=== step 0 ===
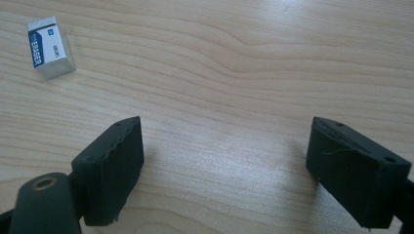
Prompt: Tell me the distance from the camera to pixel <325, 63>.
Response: 0.133 m

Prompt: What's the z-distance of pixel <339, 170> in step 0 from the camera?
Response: 0.072 m

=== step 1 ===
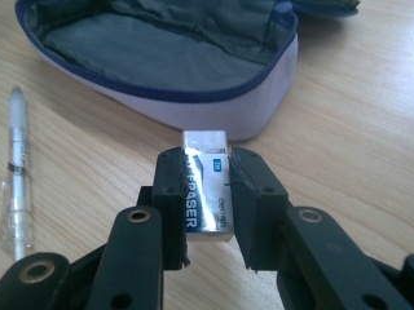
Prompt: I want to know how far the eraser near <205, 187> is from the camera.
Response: 0.090 m

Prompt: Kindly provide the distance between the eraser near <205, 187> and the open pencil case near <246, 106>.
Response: 0.077 m

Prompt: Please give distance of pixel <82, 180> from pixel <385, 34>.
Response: 0.269 m

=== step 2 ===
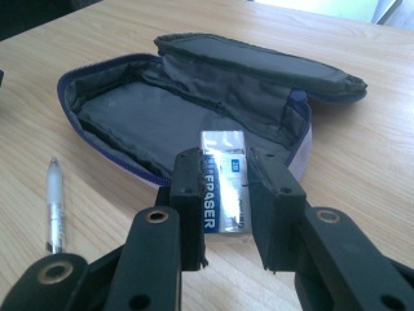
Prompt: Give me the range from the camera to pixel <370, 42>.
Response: 0.359 m

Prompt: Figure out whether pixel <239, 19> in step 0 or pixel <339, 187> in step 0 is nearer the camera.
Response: pixel <339, 187> in step 0

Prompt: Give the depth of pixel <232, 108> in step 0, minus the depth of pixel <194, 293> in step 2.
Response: -0.047 m

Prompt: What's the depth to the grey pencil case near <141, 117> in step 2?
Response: 0.267 m

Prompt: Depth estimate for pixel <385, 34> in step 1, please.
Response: 0.250 m

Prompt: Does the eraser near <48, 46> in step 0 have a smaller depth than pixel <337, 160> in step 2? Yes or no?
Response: yes

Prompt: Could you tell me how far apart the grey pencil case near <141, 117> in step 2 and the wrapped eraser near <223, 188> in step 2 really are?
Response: 0.194 m

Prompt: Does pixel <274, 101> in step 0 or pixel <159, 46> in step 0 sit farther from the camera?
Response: pixel <159, 46> in step 0

